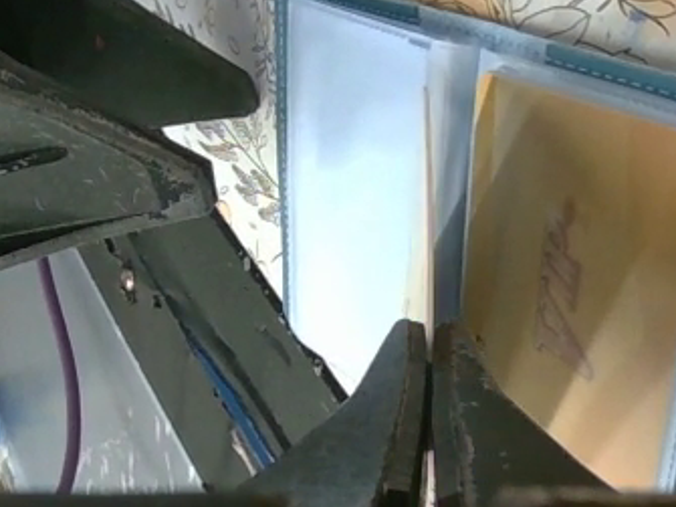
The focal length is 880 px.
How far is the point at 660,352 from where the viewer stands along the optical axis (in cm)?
14.4

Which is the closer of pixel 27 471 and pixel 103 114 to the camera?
pixel 103 114

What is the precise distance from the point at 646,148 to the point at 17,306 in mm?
561

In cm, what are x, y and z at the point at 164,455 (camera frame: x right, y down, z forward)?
(-7.8, 9.2, 41.2)

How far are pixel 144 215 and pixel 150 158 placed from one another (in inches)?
0.63

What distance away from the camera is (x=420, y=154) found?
0.188 m

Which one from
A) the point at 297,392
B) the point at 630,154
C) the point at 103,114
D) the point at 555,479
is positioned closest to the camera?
the point at 555,479

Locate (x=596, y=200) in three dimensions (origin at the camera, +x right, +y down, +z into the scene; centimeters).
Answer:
(4.5, -0.9, 14.8)

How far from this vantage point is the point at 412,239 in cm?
19.8

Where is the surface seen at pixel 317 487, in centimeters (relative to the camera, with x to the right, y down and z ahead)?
(-0.2, 2.1, 7.9)

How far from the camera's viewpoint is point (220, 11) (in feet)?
0.923

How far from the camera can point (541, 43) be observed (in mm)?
158

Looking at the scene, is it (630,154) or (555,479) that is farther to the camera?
(630,154)

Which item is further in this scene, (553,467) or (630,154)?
(630,154)

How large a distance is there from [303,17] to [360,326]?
0.080 m

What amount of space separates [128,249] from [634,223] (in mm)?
287

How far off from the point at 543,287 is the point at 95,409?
15.10 inches

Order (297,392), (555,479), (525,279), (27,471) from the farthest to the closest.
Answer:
(27,471)
(297,392)
(525,279)
(555,479)

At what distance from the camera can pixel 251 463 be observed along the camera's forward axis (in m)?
0.322

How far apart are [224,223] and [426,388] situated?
0.691 feet

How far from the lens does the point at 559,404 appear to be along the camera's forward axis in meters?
0.168

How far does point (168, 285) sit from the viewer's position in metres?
0.363

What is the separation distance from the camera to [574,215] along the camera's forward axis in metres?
0.154
